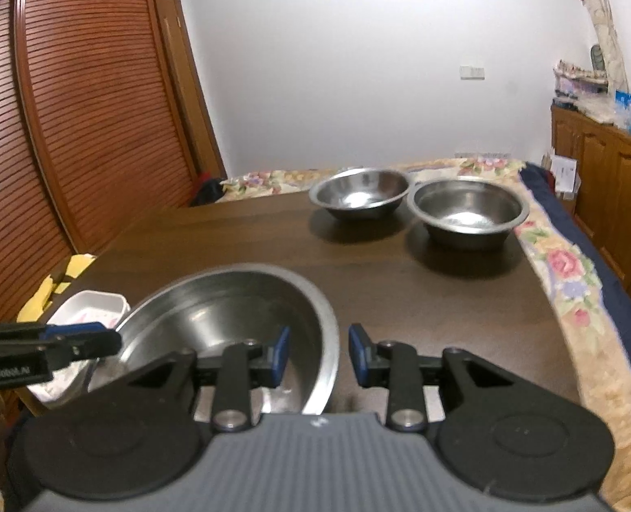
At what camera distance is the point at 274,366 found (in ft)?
0.303

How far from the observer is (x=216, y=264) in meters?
0.351

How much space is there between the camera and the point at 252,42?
172.5 cm

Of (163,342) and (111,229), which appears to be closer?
(163,342)

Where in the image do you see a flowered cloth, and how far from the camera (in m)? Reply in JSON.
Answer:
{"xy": [563, 268], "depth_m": 0.539}

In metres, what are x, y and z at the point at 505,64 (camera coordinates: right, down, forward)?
(1.206, -1.233, 1.351)

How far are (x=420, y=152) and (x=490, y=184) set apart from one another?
1783 millimetres

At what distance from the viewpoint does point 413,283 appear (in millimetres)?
253

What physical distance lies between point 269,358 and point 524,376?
0.165m

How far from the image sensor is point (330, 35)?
1.587 metres

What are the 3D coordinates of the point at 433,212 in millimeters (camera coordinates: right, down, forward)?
(132, -49, 318)

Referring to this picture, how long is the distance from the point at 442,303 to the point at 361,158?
6.421 feet

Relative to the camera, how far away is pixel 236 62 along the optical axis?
1.843 metres

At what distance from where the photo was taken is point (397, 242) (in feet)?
1.017

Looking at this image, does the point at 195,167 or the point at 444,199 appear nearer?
the point at 444,199

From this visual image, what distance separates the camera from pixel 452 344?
0.623ft

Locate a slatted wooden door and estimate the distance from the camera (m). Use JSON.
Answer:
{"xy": [86, 126], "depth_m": 0.732}

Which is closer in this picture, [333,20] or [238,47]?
[333,20]

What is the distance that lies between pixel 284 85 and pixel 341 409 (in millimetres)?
2147
